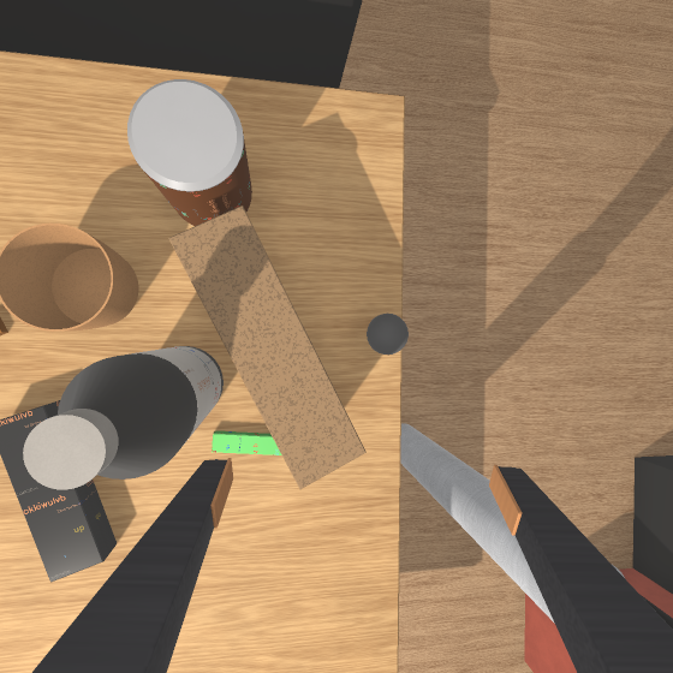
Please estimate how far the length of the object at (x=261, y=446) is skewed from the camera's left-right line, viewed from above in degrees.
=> 6
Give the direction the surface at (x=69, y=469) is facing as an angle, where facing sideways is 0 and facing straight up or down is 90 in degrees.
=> 90
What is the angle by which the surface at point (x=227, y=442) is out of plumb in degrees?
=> 90
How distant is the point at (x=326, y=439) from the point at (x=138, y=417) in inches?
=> 4.7
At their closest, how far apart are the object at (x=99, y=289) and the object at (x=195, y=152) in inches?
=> 2.3
